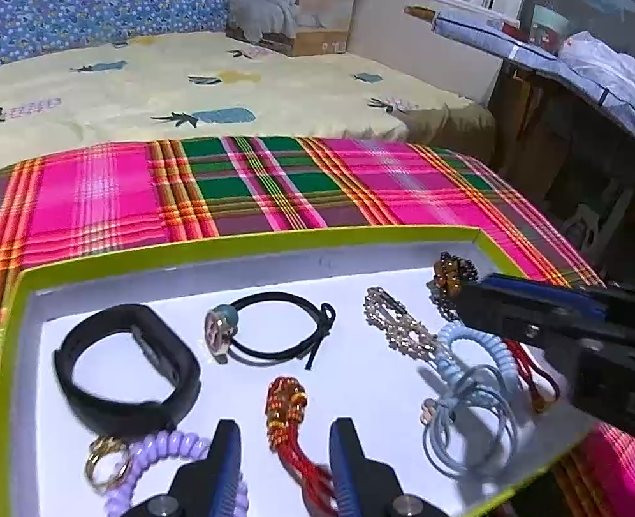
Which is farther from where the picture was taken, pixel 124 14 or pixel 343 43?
pixel 343 43

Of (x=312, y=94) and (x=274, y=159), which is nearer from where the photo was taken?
(x=274, y=159)

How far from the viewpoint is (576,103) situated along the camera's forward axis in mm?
954

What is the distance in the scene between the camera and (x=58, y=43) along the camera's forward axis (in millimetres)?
925

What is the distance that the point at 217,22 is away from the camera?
134.4cm

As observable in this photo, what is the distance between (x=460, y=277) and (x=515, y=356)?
5.7 centimetres

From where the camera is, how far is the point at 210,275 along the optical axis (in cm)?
19.0

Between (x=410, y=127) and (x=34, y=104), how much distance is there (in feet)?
2.64

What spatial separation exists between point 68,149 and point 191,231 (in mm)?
376

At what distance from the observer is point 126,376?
14.8cm

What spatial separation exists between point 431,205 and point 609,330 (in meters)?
0.25

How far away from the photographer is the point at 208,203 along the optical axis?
0.27m

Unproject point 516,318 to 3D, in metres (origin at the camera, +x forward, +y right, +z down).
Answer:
(0.132, 0.075, 0.019)

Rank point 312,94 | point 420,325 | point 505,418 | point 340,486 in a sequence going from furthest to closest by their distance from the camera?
1. point 312,94
2. point 420,325
3. point 505,418
4. point 340,486

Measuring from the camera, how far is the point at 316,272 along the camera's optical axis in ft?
0.72

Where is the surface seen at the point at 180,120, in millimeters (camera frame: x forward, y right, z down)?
(586, -215, -233)

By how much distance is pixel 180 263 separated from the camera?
18.0cm

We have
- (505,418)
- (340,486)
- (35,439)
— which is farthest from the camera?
(505,418)

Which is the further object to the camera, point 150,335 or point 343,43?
point 343,43

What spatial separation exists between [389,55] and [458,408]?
57.12 inches

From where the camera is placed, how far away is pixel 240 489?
0.12 m

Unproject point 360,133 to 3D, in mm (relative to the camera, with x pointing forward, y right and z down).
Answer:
(698, 81, -232)

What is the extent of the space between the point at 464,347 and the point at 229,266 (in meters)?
0.14
